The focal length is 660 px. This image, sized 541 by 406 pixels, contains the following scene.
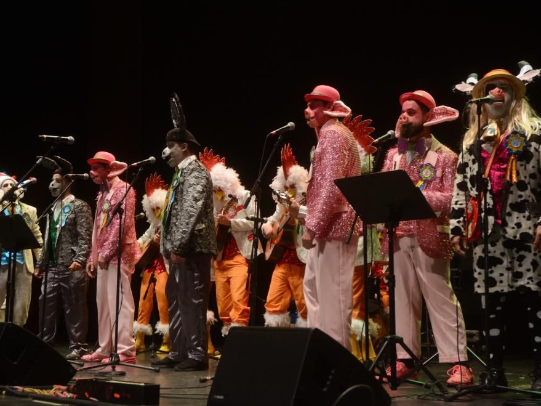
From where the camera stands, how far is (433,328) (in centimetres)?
439

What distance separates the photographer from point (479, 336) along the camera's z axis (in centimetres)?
644

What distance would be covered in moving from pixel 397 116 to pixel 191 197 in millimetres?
2756

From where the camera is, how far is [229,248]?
23.8 feet

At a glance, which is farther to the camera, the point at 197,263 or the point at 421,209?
the point at 197,263

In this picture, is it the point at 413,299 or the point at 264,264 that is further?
the point at 264,264

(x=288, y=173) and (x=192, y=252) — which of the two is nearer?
(x=192, y=252)

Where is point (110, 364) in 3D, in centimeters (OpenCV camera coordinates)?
(-134, 135, 550)

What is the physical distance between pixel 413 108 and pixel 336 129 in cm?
56

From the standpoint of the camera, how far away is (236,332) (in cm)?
311

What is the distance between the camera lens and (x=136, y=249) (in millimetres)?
6311

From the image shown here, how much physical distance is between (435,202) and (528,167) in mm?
639

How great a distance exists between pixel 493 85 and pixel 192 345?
313cm

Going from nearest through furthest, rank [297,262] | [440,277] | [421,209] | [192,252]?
[421,209], [440,277], [192,252], [297,262]

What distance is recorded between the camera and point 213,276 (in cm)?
747

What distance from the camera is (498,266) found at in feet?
13.1

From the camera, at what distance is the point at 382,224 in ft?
16.4

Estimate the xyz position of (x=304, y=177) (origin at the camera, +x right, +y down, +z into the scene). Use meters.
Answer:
(0.36, -0.27, 6.89)

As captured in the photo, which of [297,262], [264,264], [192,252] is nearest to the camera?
[192,252]

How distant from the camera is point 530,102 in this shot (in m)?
6.34

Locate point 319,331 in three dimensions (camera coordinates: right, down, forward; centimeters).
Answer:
(21, 56, 285)

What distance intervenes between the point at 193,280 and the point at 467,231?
8.00ft

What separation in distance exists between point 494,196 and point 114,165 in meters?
3.91
